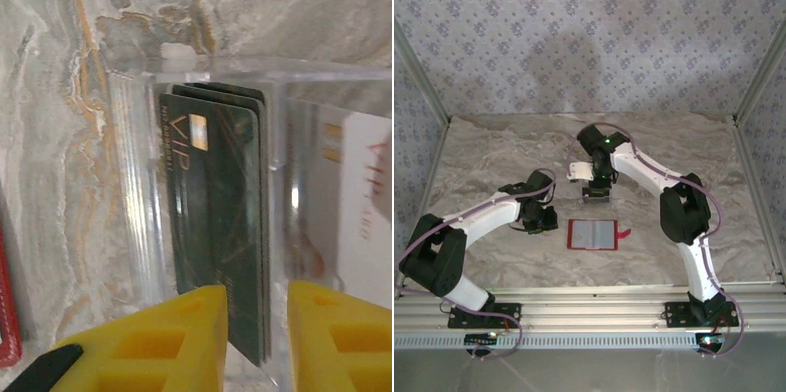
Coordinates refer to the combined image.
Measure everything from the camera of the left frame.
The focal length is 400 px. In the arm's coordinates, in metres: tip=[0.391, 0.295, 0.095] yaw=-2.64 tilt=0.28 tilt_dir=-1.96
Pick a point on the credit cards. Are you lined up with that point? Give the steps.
Credit cards: at (216, 211)
Spot straight below the gripper: (237, 246)
Error right in the picture ≈ -0.004 m
Error up in the picture ≈ 0.007 m
Picture right, in the arm's axes = (cos(yaw), sin(yaw)) = (cos(-2.64), sin(-2.64)) = (-0.877, -0.481)
Picture up, in the arm's axes = (-sin(yaw), cos(yaw)) = (0.481, -0.877)
Move = error right * picture right + error up * picture up = -0.004 * (-0.877, -0.481) + 0.007 * (0.481, -0.877) = (0.007, -0.004) m
Target = tip + move = (0.391, 0.295) + (0.007, -0.004) = (0.398, 0.291) m
Length of the move = sqrt(0.007^2 + (-0.004)^2) = 0.008 m
Lined up (within 0.02 m)? 0.008 < 0.02, so yes
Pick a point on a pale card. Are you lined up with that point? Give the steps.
Pale card: at (358, 200)
Spot straight below the gripper: (237, 246)
Error right in the picture ≈ 0.035 m
Error up in the picture ≈ 0.014 m
Picture right, in the arm's axes = (cos(yaw), sin(yaw)) = (cos(-2.64), sin(-2.64)) = (-0.877, -0.481)
Picture up, in the arm's axes = (-sin(yaw), cos(yaw)) = (0.481, -0.877)
Move = error right * picture right + error up * picture up = 0.035 * (-0.877, -0.481) + 0.014 * (0.481, -0.877) = (-0.024, -0.029) m
Target = tip + move = (0.391, 0.295) + (-0.024, -0.029) = (0.367, 0.266) m
Length of the move = sqrt((-0.024)^2 + (-0.029)^2) = 0.038 m
Lined up (within 0.02 m)? 0.038 >= 0.02, so no
